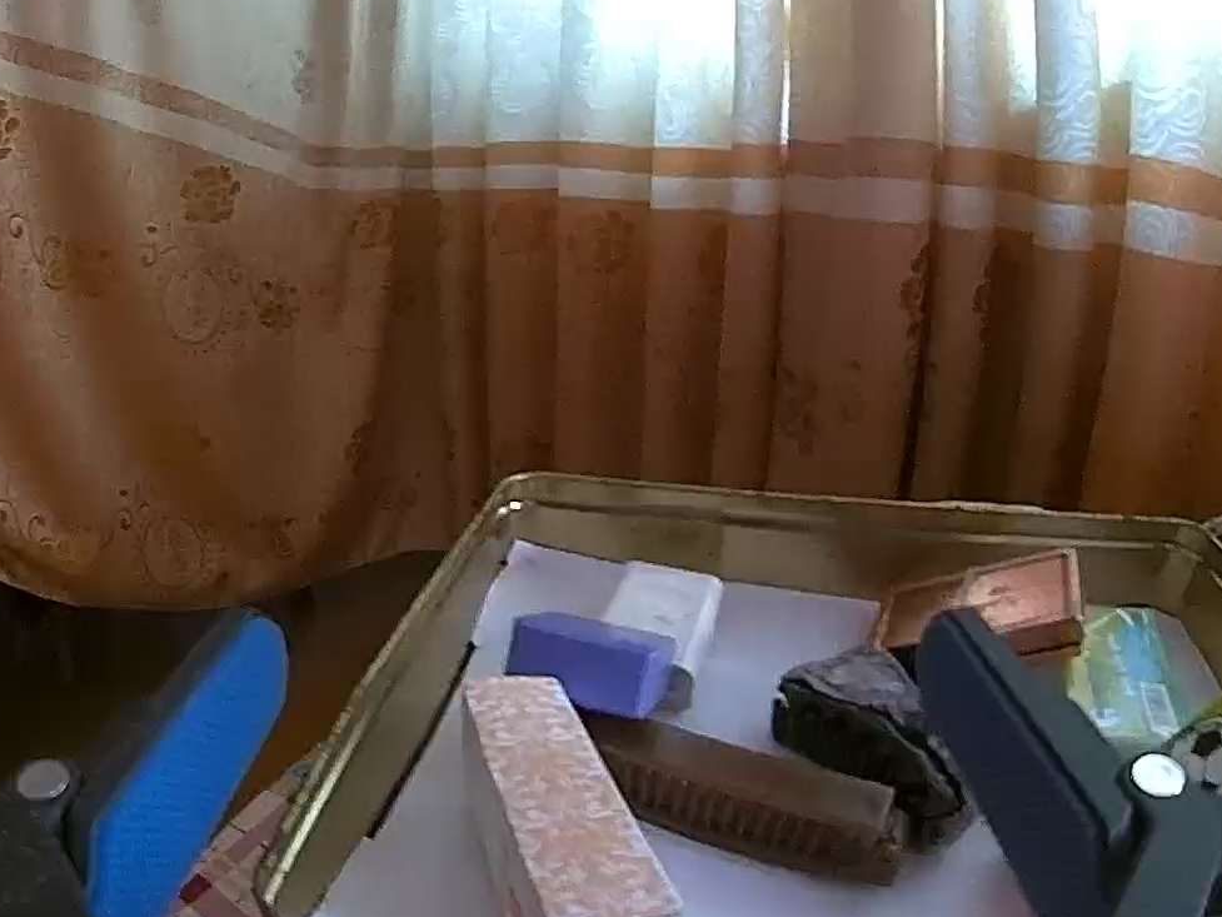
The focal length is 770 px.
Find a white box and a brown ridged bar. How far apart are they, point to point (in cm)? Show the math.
White box: pixel (664, 604), depth ≈ 24.3 cm
Brown ridged bar: pixel (744, 790), depth ≈ 16.5 cm
Gap in the image plane ≈ 3.0 cm
Depth gap = 24.3 − 16.5 = 7.8 cm
Straight-line distance = √(gap in the image plane² + depth gap²) = √(3.0² + 7.8²) = 8.4 cm
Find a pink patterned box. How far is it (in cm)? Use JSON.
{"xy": [569, 830], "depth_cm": 13.2}
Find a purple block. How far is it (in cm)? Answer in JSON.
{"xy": [589, 658], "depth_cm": 18.6}
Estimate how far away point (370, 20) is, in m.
1.021
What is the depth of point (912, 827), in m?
0.162
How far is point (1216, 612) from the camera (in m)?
0.215
